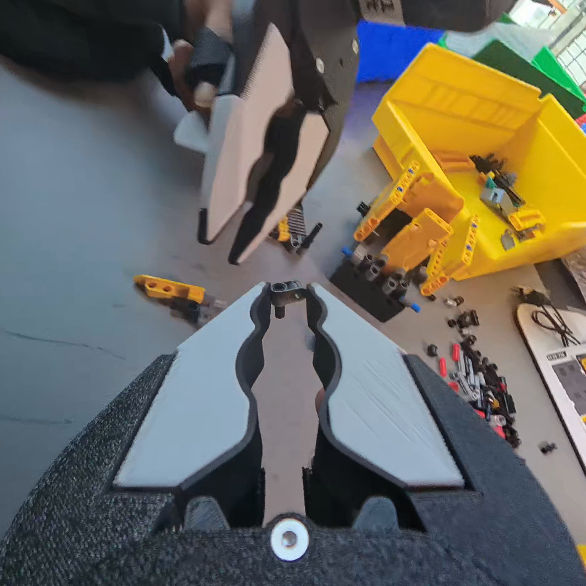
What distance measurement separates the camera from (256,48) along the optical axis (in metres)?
0.159

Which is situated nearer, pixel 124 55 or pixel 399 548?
pixel 399 548

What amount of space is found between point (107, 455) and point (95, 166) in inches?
8.50

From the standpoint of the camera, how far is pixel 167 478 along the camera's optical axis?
61 mm

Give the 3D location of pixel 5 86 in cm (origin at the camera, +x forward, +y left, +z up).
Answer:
(22.8, 18.3, 12.9)

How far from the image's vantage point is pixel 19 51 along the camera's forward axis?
0.772 feet

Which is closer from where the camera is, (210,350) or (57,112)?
(210,350)

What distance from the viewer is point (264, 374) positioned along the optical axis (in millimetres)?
202

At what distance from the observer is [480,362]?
29.0cm

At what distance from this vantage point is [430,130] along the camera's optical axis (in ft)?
1.411

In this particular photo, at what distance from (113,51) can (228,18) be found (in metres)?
0.124

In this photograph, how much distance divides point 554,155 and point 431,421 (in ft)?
1.862

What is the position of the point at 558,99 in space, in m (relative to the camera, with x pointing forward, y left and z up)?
(0.605, -0.450, 0.321)

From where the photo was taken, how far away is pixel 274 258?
254 millimetres

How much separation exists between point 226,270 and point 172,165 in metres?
0.093

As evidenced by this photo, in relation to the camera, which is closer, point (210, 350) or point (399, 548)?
point (399, 548)

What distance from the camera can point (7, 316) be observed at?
0.524 feet
